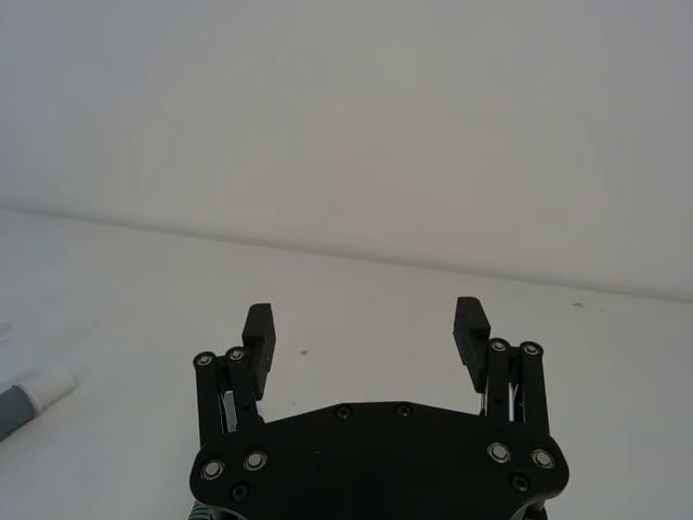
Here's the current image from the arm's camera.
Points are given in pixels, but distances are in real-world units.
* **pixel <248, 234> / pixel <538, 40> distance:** 347mm
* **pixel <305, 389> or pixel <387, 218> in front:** Pixel <305, 389>
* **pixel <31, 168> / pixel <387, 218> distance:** 435mm
